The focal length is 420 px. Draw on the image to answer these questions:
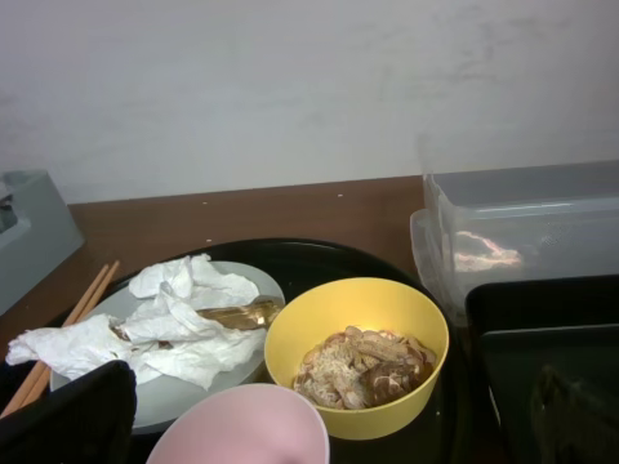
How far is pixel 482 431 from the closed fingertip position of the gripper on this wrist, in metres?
0.20

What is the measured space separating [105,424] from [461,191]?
0.45m

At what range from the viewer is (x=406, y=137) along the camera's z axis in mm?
584

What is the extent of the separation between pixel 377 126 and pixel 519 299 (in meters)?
0.35

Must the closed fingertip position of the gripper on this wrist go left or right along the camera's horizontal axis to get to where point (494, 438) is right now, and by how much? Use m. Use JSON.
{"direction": "right", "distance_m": 0.104}

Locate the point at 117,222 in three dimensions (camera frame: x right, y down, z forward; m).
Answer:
(-0.274, -0.014, 0.615)

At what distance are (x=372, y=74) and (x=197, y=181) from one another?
0.31 metres

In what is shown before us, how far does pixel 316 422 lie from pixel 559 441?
0.392 ft

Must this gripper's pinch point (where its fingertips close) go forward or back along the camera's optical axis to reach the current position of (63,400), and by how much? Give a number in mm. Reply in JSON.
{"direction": "back", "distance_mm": 20}

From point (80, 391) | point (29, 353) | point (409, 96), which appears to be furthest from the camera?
point (409, 96)

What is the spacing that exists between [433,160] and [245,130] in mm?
275

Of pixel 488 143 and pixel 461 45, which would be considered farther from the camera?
pixel 488 143

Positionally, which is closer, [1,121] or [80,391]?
[80,391]

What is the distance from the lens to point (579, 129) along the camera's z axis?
1.805 ft

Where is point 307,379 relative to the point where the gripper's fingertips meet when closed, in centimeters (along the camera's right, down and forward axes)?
(-0.6, 6.5, 18.7)

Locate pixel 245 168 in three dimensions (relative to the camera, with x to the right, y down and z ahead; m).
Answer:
(-0.095, -0.096, 0.637)

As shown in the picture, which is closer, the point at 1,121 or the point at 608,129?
the point at 608,129

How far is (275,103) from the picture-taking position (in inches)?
22.92

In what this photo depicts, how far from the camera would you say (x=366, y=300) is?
323mm

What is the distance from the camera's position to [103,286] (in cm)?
41.7

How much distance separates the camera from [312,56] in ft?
1.79

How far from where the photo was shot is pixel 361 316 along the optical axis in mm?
326

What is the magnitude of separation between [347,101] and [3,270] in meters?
0.45

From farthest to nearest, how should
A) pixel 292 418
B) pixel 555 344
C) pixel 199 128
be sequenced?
1. pixel 199 128
2. pixel 555 344
3. pixel 292 418

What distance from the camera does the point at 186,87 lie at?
1.921 feet

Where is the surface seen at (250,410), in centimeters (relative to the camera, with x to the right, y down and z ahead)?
(-2.8, 8.5, 20.0)

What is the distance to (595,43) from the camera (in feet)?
1.63
